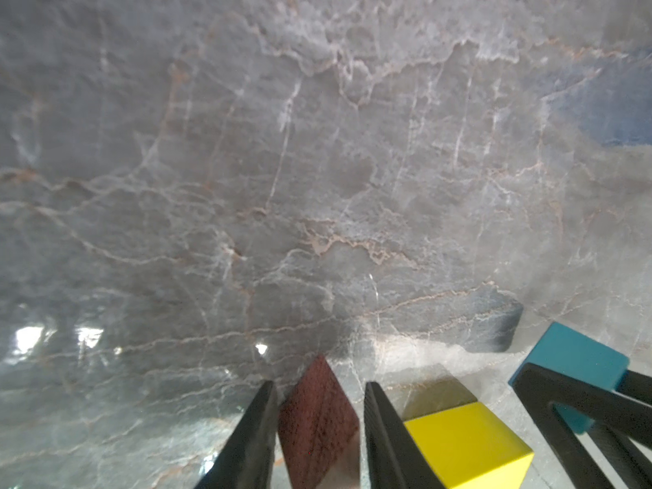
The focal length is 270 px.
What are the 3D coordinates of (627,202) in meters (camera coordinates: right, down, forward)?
(0.167, -0.022, 0.157)

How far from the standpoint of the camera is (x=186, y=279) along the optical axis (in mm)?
72

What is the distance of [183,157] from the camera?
6.3cm

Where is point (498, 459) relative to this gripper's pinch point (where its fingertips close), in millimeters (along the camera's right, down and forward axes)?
(75, 34, 21)

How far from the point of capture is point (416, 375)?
124 mm

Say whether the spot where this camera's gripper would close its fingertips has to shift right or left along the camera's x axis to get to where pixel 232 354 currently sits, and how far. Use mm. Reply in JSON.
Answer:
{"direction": "left", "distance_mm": 26}

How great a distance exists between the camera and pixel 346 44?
2.80 inches

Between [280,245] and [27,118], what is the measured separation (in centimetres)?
5.8

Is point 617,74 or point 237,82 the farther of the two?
point 617,74

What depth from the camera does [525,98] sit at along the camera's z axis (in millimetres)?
103

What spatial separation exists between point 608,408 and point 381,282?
0.093m

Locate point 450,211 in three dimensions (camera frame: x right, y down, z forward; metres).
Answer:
(0.046, -0.011, 0.104)

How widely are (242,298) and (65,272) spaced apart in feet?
0.135

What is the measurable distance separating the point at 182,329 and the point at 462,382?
13.5 cm

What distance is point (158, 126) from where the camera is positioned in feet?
0.196

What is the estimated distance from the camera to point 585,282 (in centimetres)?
16.4

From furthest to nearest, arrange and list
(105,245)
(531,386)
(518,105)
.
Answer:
(531,386) > (518,105) > (105,245)

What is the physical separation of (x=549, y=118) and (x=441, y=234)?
0.205ft

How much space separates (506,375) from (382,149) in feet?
0.485

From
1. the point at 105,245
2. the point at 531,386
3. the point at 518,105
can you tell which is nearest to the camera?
the point at 105,245

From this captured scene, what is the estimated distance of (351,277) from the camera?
0.094 metres

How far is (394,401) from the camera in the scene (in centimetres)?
12.3

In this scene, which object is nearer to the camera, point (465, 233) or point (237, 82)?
point (237, 82)

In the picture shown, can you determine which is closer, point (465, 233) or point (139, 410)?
point (139, 410)

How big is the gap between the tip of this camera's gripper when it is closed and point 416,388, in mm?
56

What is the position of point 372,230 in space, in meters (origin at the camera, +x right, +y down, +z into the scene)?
(0.015, -0.004, 0.092)

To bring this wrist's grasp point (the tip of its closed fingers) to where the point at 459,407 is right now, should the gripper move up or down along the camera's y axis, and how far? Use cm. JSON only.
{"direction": "down", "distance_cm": 2.9}
